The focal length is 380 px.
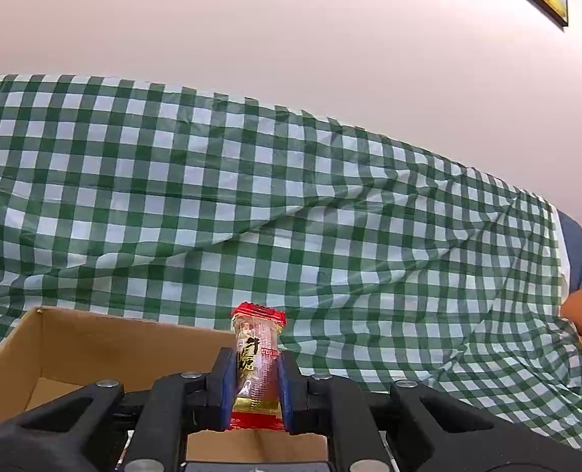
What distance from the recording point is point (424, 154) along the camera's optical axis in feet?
2.750

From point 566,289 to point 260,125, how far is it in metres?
1.013

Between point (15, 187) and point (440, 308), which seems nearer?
point (15, 187)

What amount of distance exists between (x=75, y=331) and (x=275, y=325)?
0.334 metres

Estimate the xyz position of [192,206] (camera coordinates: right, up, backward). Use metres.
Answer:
(-0.170, 0.052, -0.648)

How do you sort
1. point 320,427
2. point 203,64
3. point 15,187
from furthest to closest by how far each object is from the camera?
point 203,64, point 15,187, point 320,427

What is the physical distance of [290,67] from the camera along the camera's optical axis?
772 mm

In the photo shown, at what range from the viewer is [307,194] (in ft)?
2.331

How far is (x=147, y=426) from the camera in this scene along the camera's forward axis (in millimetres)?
64

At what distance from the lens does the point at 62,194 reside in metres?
0.573

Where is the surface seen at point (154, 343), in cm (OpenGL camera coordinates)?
(-15.6, -12.3, -40.9)

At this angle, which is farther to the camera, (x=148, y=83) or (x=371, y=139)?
(x=371, y=139)

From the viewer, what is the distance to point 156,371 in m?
0.419

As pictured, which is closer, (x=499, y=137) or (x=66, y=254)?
(x=66, y=254)

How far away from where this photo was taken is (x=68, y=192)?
1.895 feet

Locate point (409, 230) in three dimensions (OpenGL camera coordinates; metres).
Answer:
(0.254, 0.014, -0.792)

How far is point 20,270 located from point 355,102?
76.2 cm

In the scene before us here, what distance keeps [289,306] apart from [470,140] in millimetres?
691

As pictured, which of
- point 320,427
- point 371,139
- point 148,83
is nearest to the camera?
point 320,427

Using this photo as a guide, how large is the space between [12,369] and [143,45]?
656 mm

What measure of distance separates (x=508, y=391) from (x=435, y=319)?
0.235m

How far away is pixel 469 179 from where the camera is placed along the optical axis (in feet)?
2.914

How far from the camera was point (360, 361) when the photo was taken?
679 millimetres
